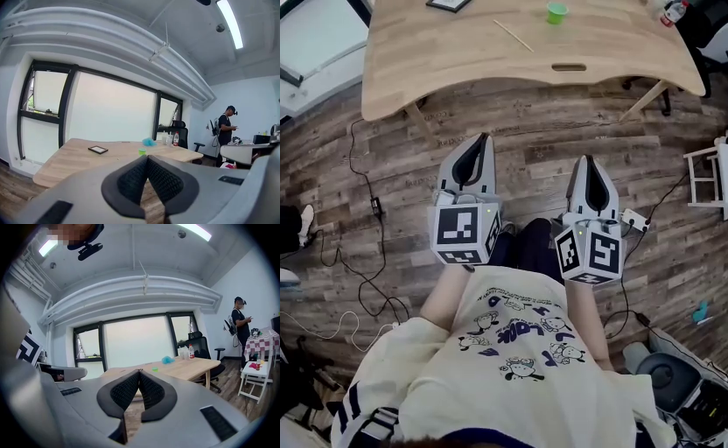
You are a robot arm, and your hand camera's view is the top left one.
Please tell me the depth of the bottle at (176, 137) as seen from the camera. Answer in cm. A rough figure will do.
96 cm.
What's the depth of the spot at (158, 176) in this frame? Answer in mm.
75 mm.
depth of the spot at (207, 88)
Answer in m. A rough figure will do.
1.55 m.
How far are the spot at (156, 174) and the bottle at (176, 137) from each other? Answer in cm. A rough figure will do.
103 cm.
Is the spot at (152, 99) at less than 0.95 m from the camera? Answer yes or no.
No.
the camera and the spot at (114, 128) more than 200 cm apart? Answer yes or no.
No.
